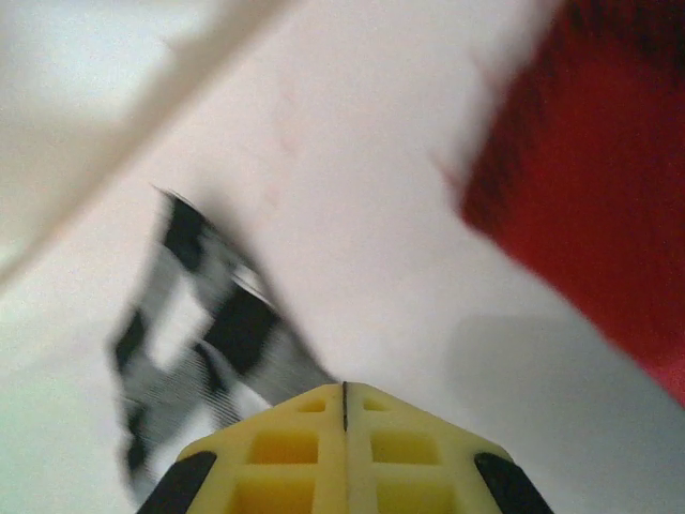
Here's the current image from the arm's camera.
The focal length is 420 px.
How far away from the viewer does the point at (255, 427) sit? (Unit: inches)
2.8 in from the camera.
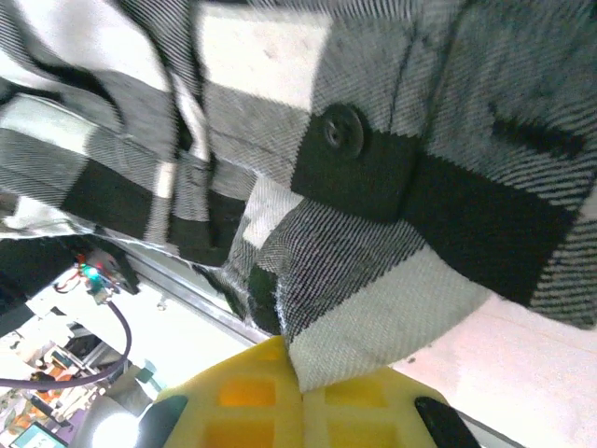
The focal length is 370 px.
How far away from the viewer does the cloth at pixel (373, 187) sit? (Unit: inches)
3.3 in from the camera.
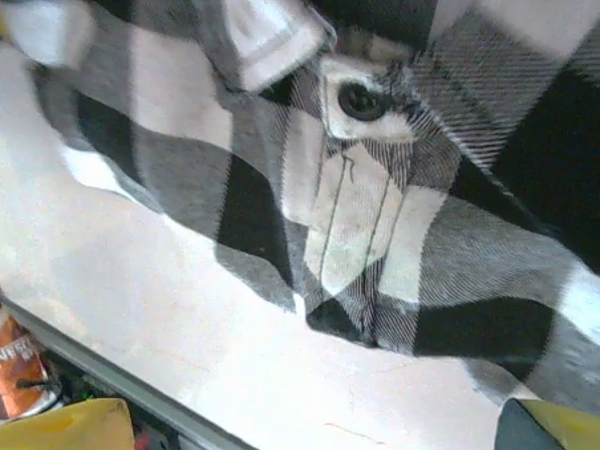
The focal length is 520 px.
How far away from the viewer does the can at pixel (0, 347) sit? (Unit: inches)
20.5 in from the camera.
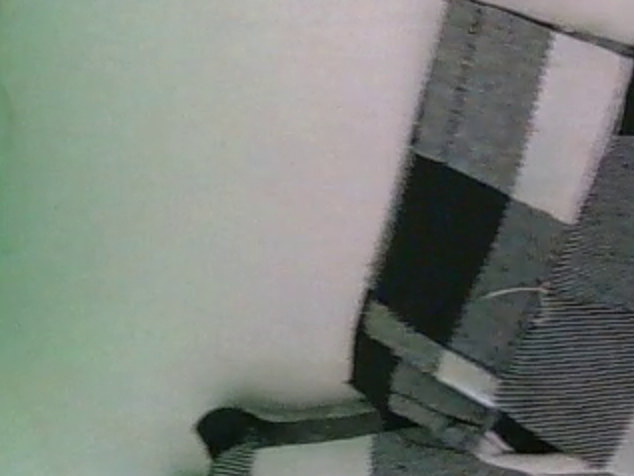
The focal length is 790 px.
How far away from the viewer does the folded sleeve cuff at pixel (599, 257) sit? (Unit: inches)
6.5 in from the camera.
